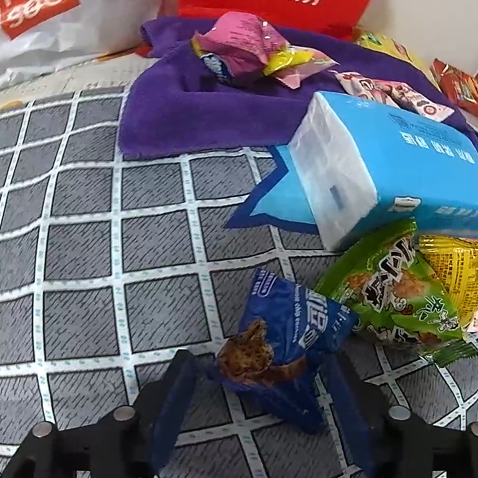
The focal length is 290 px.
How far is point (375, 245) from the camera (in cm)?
13.9
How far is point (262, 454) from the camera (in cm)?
10.7
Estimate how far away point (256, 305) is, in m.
0.125
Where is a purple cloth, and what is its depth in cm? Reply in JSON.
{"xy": [177, 109], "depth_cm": 14.4}
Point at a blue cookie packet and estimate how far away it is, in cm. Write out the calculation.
Pixel: (288, 324)
Edges: (263, 407), (315, 292)
Size in the image = sqrt((315 - 263)^2 + (407 - 292)^2) = 126 px
Physical size ≈ 5.4 cm
Distance = focal length * physical size / size in the image = 290 * 5.4 / 126 = 12.4 cm
